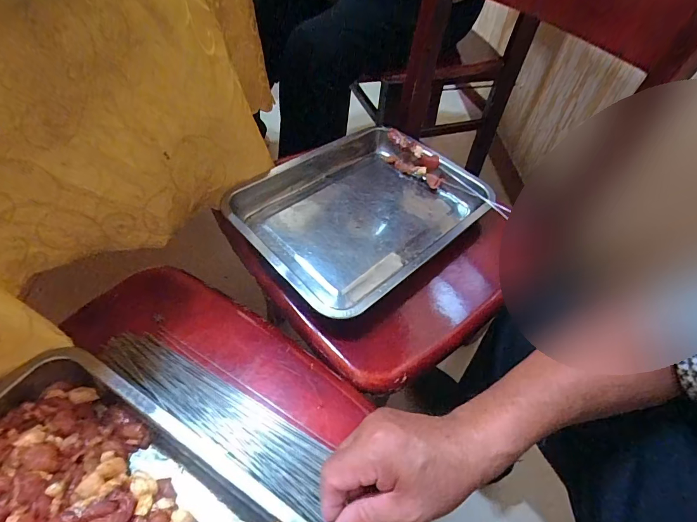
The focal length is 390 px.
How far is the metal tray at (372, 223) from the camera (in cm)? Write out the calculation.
Endpoints: (311, 307), (460, 185)
Actual size ≈ 28.4 cm
Size in the image = √((460 − 311)² + (307 − 185)²) = 193 px
Distance = focal length × actual size / size in the image = 390 × 28.4 / 193 = 57.4 cm
